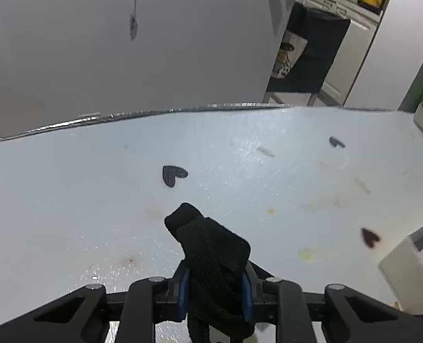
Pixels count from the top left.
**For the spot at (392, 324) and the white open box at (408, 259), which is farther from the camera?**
The white open box at (408, 259) lies farther out.

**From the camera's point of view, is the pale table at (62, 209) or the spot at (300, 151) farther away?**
The spot at (300, 151) is further away.

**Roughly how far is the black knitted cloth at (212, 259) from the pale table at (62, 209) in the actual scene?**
Close to 6.8 inches.

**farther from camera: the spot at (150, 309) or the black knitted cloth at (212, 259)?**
It's the black knitted cloth at (212, 259).

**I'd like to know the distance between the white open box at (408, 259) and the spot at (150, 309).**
It's about 9.7 inches.

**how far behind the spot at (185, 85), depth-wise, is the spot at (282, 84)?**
Roughly 9.9 inches.

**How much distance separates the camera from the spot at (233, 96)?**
The camera is 45.9 inches from the spot at (233, 96).

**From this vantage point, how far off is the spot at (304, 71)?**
It's about 49.9 inches away.

